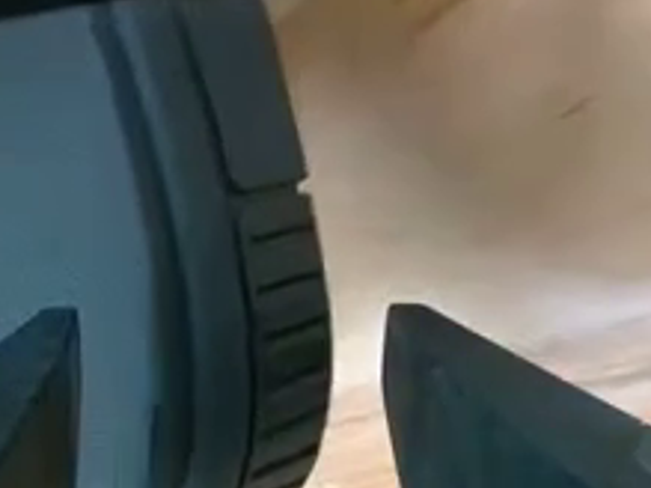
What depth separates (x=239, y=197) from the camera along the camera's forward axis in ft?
0.319

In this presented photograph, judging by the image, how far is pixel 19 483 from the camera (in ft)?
0.242

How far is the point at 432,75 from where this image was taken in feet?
0.532

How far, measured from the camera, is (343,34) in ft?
0.569

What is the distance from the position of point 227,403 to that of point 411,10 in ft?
0.276

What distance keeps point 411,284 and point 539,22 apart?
5.4 cm

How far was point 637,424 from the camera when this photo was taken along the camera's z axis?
82mm

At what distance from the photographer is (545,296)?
0.524 feet

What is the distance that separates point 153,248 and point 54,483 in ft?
0.081

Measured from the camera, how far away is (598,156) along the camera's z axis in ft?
0.477

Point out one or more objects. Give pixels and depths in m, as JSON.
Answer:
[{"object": "shelf", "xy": [194, 239], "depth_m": 0.095}]

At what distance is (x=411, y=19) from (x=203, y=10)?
0.241ft

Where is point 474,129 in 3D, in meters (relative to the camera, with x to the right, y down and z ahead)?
(0.023, -0.018, 0.160)

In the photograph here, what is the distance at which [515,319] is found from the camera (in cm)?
16.6

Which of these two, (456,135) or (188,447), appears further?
(456,135)

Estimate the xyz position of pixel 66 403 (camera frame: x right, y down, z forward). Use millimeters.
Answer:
(-25, 15, 90)
